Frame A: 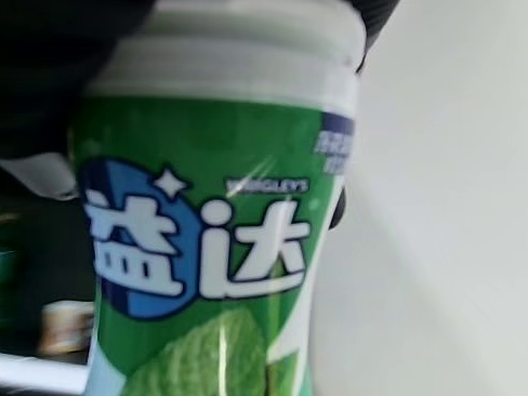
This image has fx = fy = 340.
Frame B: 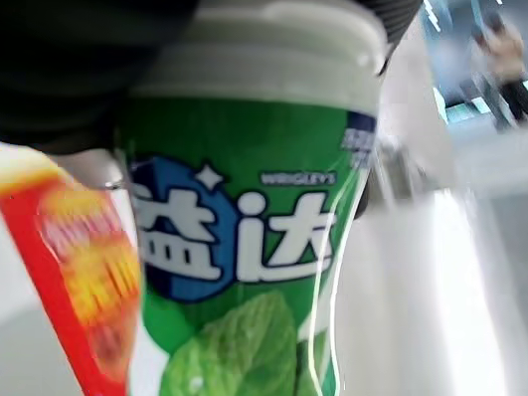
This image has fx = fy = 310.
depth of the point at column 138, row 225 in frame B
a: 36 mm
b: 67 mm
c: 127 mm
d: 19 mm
b: 67 mm
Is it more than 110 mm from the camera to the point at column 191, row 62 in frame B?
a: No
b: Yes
a: No
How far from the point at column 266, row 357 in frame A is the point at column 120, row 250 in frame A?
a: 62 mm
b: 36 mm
b: 36 mm
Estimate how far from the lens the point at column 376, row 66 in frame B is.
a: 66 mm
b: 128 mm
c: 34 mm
a: 66 mm
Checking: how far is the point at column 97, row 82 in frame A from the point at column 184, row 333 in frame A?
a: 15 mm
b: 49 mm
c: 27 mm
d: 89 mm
b: 49 mm
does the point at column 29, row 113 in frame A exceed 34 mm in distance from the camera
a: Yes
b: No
a: Yes
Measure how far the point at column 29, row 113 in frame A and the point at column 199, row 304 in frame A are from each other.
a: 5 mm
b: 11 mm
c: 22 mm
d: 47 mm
d: 47 mm
